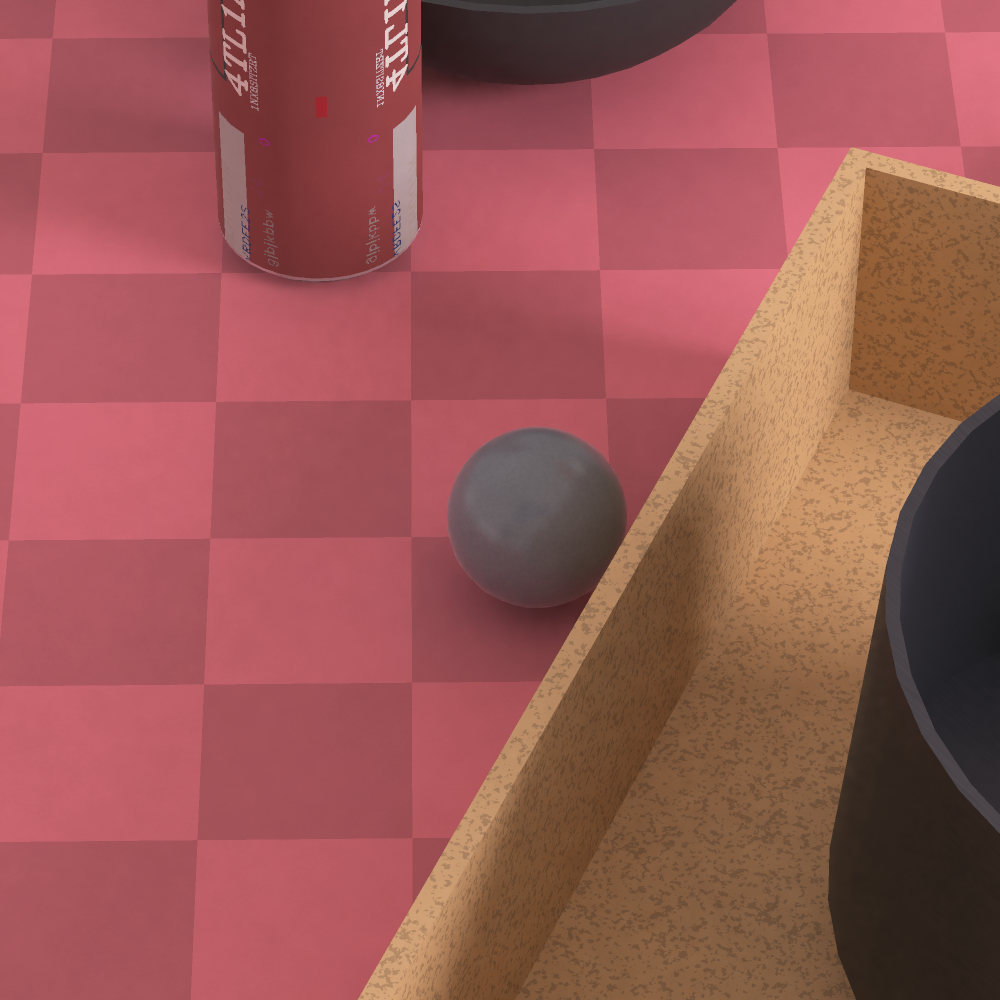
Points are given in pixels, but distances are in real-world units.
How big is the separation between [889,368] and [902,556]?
8.07 inches

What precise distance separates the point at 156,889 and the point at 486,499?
121 millimetres

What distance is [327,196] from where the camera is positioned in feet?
3.764

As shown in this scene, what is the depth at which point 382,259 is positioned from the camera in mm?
1169

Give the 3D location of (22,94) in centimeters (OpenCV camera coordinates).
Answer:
(-12.8, -10.9, 122.7)

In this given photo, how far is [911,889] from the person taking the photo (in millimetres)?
927

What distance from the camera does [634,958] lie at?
1.007 m

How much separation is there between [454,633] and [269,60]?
0.151 meters

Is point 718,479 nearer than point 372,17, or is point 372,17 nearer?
point 718,479

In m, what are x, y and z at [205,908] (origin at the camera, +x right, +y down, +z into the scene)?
(-0.066, 0.091, 1.021)

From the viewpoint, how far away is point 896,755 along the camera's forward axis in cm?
91.8

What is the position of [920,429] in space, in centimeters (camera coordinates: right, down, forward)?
(10.4, -1.7, 113.0)

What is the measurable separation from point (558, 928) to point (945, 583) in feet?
0.379

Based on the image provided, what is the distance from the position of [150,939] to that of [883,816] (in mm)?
179

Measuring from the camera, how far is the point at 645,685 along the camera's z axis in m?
1.029

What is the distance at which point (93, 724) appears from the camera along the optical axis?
1.061 meters

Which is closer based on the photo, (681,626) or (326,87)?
(681,626)

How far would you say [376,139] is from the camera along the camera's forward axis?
3.743 ft

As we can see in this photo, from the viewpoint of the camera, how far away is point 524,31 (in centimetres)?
117.0

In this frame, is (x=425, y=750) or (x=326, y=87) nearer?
(x=425, y=750)

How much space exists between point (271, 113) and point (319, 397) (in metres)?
0.072
